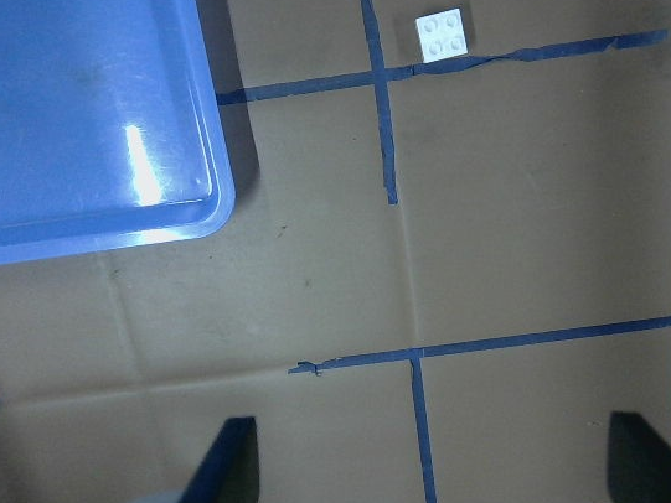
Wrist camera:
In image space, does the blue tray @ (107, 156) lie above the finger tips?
yes

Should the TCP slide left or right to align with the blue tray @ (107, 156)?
left

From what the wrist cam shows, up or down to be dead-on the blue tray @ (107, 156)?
up

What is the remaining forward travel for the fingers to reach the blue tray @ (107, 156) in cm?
30.9

